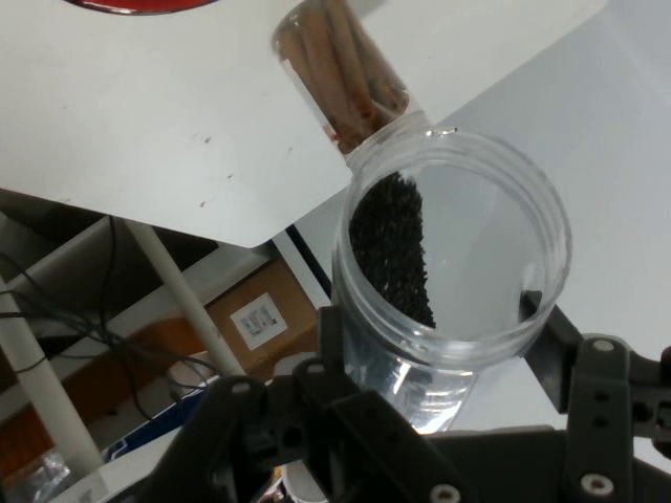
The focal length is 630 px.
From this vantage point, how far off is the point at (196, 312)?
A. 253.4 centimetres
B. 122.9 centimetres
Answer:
B
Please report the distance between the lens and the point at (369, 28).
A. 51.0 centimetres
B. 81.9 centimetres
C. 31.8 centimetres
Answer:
A
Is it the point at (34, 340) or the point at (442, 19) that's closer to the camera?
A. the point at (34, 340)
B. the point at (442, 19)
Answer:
B
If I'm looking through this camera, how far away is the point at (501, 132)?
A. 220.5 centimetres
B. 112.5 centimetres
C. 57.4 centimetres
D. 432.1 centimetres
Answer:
B
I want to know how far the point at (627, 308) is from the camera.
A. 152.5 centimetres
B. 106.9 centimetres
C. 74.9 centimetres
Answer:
B
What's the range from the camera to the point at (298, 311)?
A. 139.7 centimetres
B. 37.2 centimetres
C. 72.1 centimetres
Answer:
A
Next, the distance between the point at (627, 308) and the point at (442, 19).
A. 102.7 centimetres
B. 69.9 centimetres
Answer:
B
